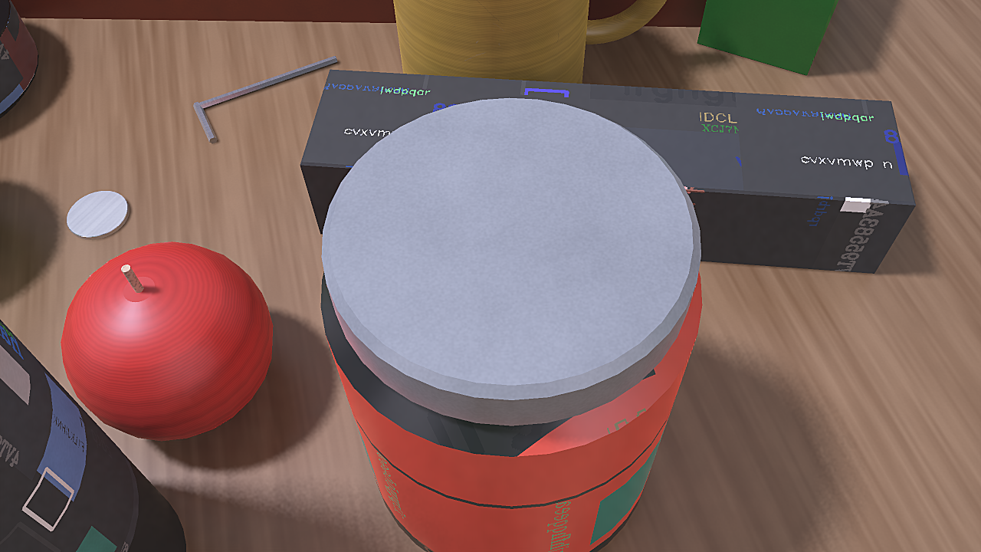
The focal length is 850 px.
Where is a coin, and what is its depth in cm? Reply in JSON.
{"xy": [98, 215], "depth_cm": 32.6}
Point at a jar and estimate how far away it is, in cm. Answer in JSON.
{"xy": [511, 321], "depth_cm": 16.4}
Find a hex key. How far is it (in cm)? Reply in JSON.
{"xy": [253, 89], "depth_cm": 36.5}
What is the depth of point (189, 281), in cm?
24.3
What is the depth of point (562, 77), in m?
0.330
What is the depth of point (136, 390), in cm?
23.5
